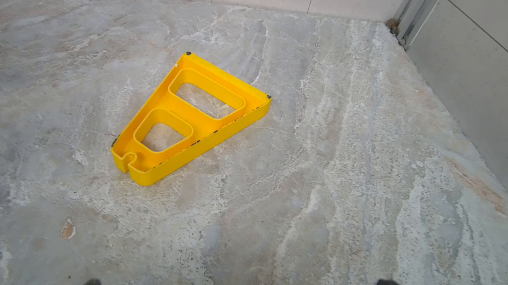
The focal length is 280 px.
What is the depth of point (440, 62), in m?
0.33
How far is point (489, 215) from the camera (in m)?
0.23
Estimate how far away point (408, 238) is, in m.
0.20
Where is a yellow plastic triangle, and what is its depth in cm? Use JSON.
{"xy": [204, 131], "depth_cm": 22.9}
